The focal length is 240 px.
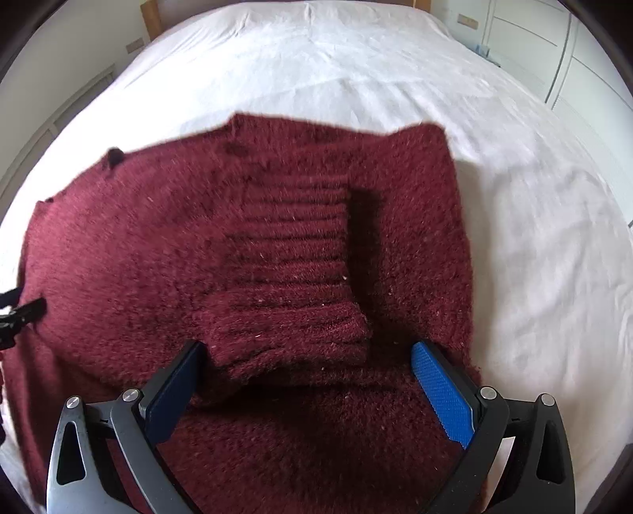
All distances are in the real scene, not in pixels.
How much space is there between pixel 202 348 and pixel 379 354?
0.085 meters

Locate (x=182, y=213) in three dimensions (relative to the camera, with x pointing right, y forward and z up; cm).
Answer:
(-8.4, 14.0, 3.7)

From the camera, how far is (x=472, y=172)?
0.171 meters

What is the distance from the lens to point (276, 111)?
0.219 m

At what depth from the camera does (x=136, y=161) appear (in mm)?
189

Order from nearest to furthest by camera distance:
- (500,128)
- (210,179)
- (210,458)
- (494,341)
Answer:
(210,458) → (494,341) → (210,179) → (500,128)

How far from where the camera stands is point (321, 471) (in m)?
0.087

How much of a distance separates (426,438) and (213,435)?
10.7cm

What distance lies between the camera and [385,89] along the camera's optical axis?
9.43 inches

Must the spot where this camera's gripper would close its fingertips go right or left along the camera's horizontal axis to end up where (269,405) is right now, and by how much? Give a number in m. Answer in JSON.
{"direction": "left", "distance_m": 0.023}

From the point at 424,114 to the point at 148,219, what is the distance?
28.2 centimetres

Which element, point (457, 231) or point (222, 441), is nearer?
point (222, 441)

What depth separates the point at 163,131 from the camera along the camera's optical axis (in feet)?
0.752

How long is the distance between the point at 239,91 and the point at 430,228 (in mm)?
303

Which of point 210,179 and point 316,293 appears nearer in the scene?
point 316,293

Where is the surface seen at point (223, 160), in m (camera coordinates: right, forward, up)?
(-0.067, 0.161, 0.081)

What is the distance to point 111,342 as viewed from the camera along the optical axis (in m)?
0.109

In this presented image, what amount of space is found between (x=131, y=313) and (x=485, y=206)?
25.7 centimetres

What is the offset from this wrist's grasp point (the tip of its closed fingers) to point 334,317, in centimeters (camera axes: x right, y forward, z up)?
(0.8, -2.3, 1.6)

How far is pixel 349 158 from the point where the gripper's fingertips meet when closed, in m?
0.118

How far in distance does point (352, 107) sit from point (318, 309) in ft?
0.726

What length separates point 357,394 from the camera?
10.8 cm

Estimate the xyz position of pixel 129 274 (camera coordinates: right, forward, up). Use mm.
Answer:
(-114, 122, -3)

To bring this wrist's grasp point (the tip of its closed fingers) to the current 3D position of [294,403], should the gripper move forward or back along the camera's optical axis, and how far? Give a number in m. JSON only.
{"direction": "back", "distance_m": 0.022}

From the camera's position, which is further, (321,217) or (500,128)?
(500,128)

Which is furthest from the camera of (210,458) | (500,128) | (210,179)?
(500,128)

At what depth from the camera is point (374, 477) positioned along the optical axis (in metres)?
0.085
